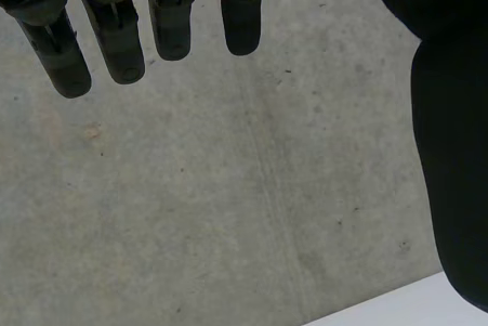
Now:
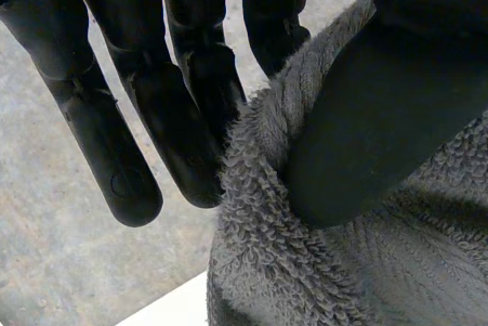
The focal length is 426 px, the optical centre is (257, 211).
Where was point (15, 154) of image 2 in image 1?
[3, 251]
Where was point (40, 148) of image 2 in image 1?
[27, 250]
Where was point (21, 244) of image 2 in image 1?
out of view
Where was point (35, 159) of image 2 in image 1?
[19, 259]
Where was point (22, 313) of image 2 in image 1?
out of view
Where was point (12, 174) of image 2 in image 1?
out of view
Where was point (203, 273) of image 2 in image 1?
out of view
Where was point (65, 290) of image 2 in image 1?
out of view
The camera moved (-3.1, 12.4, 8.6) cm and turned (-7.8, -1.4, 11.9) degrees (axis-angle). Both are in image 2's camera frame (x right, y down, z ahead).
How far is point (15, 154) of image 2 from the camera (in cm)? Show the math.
Match in image 1: (3, 251)
Lens distortion: small
With the camera's turn undone = (3, 251) rotated by (7.8, 1.4, -11.9) degrees = (27, 242)
Disparity in y = 242 − 154 = 88 px
Pixels from centre = 242 − 211 = 31 px
Depth = (focal length × move down − pixels from centre × move ahead) ÷ disparity = (426 × 12.4 − 31 × 8.6) ÷ 88 = (5282.4 − 266.6) ÷ 88 = 5015.8 ÷ 88 = 57.0 cm
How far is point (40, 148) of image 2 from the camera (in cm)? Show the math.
Match in image 1: (27, 250)
Lens distortion: small
With the camera's turn undone = (27, 250) rotated by (7.8, 1.4, -11.9) degrees = (49, 237)
Disparity in y = 237 − 148 = 89 px
Pixels from centre = 237 − 211 = 26 px
Depth = (focal length × move down − pixels from centre × move ahead) ÷ disparity = (426 × 12.4 − 26 × 8.6) ÷ 89 = (5282.4 − 223.6) ÷ 89 = 5058.8 ÷ 89 = 56.8 cm
